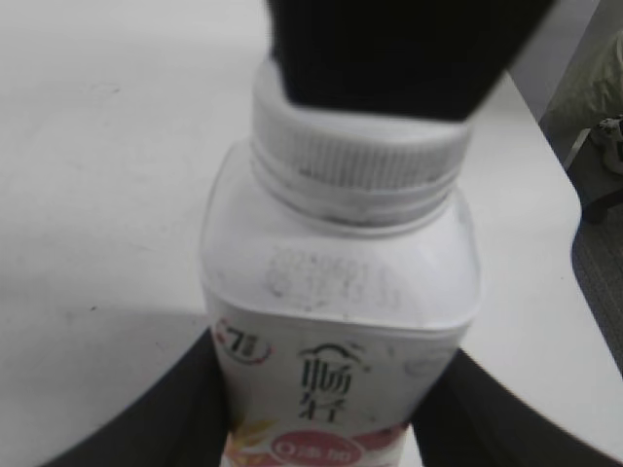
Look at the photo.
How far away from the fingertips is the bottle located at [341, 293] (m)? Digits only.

0.047

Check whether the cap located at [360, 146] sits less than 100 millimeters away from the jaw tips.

Yes

